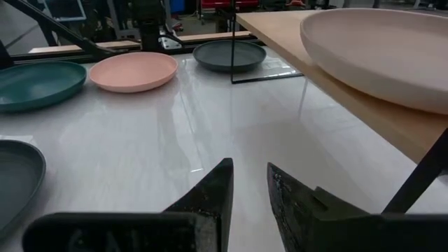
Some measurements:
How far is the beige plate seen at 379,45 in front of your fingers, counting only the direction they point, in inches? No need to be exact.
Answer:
7 inches
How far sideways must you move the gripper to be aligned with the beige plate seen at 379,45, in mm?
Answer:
right: 168 millimetres
